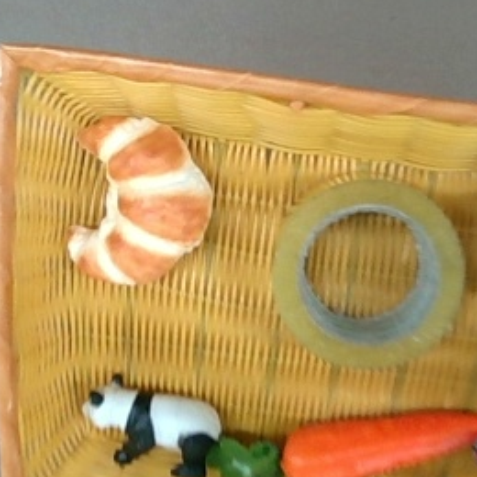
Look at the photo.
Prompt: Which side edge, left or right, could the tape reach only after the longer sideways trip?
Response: left

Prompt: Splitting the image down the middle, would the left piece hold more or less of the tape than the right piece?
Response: less

